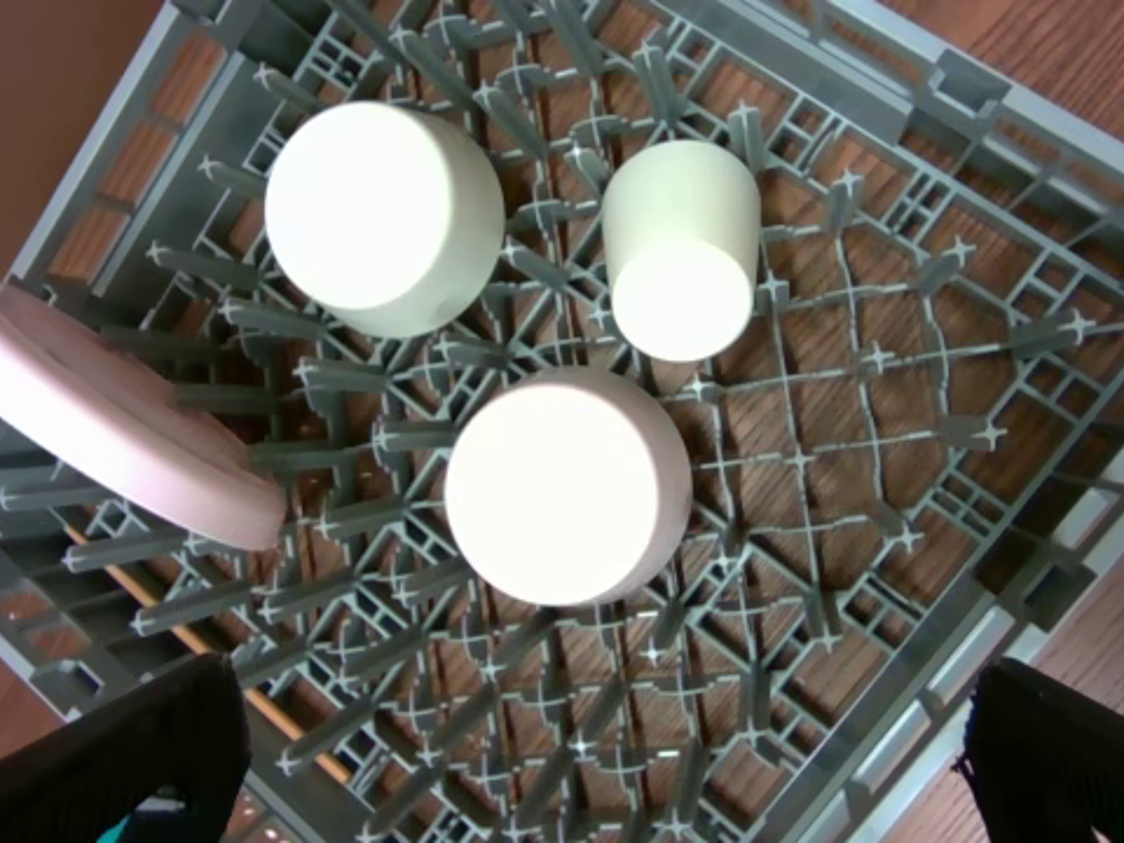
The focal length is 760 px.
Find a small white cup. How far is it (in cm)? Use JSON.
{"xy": [385, 214], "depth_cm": 35.5}
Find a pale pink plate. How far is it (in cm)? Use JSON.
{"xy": [83, 399], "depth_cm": 27.7}
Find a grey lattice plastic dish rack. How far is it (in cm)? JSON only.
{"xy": [802, 631], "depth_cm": 39.0}
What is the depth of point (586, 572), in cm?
33.5
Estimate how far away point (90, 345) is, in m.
0.351
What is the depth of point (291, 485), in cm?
44.6
